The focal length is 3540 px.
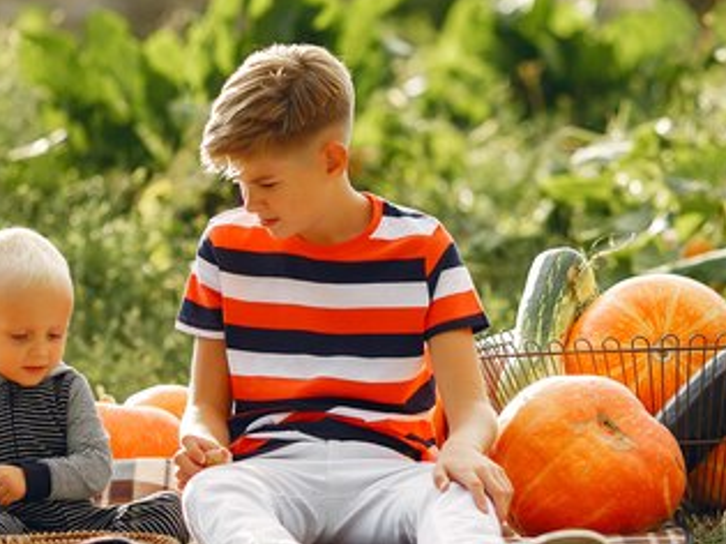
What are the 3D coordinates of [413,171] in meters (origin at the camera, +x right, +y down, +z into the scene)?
(0.20, -0.40, 14.31)

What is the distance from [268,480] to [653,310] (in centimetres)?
159

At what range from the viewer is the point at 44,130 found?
45.6 feet

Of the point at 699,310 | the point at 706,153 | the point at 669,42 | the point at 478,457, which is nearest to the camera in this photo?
the point at 478,457

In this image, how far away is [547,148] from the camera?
48.3 ft

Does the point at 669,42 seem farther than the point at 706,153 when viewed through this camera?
Yes

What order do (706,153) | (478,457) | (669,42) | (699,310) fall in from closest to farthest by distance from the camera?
1. (478,457)
2. (699,310)
3. (706,153)
4. (669,42)

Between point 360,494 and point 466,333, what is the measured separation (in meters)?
0.41

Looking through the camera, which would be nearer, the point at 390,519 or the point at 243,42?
the point at 390,519

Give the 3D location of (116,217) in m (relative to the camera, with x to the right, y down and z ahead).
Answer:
(-0.93, -0.20, 13.30)

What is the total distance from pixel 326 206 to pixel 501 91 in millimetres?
8914

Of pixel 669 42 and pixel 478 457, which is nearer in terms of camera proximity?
pixel 478 457

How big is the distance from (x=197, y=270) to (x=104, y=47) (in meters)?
6.17

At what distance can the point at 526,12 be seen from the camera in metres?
16.2

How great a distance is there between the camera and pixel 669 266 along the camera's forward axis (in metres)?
11.3

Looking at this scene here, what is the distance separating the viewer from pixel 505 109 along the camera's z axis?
16059mm

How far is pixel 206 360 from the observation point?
7551 millimetres

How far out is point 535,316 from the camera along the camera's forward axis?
8590 mm

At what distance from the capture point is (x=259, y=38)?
13698 mm

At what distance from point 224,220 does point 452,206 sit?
6.11 metres

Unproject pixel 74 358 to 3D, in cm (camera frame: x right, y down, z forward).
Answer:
(-91, 27, 1118)

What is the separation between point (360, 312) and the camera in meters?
7.37

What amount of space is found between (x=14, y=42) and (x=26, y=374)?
24.8ft
